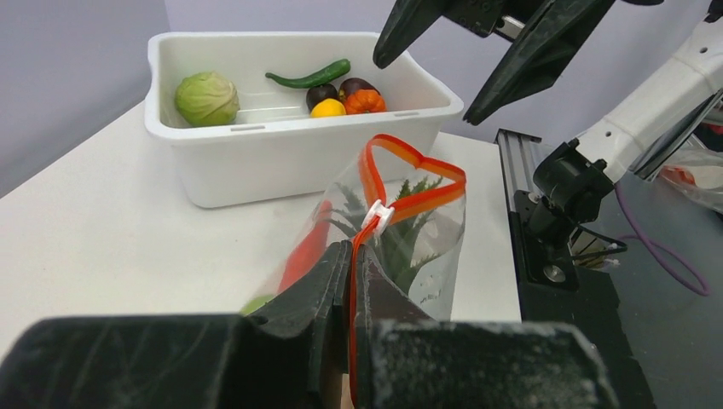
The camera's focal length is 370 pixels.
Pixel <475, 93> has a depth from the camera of 30.3 inches.
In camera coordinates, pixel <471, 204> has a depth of 24.2 inches.
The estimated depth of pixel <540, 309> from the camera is 18.7 inches.
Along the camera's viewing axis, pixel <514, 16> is 9.2 inches out.
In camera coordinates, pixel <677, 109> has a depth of 16.4 inches.
